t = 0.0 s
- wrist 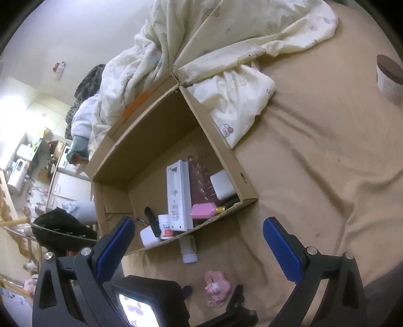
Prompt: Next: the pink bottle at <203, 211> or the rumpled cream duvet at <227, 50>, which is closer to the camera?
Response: The pink bottle

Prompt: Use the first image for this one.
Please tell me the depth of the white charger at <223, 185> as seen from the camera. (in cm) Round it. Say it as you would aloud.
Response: Twenty-two centimetres

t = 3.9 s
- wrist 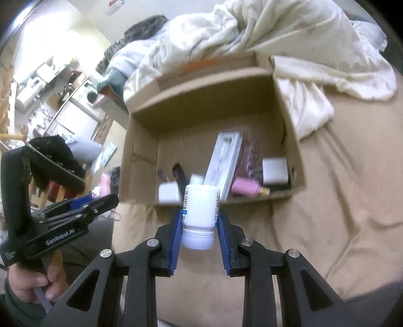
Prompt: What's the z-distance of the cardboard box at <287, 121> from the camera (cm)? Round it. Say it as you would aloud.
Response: Eighteen centimetres

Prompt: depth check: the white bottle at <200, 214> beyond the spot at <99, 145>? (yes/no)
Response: No

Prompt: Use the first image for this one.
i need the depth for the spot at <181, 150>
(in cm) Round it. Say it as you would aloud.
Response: Thirty-one centimetres

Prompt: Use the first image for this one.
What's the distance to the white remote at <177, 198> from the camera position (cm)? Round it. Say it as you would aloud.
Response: Twenty-six centimetres

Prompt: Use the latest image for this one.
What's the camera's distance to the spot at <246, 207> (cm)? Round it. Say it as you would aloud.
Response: Twenty-five centimetres

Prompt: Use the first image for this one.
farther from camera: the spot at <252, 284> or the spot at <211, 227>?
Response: The spot at <211, 227>

